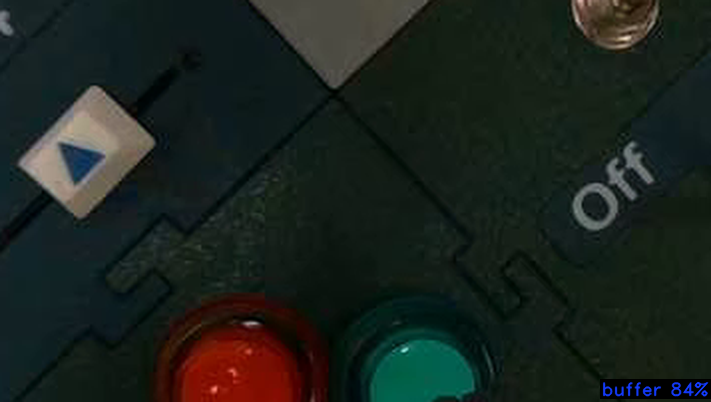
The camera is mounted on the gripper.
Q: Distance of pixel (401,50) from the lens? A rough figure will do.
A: 160 mm
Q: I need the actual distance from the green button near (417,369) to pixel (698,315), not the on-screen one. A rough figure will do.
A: 60 mm
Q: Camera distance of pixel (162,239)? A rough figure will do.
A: 160 mm
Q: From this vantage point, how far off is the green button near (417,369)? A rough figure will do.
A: 156 mm
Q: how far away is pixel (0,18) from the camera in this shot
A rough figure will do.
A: 154 mm
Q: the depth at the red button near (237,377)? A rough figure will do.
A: 153 mm
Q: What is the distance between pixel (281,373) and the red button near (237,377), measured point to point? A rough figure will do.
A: 8 mm
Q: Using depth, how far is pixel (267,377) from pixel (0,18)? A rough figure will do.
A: 77 mm
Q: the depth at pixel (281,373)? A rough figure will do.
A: 154 mm
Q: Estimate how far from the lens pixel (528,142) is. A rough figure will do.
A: 164 mm
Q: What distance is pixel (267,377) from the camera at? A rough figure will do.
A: 154 mm
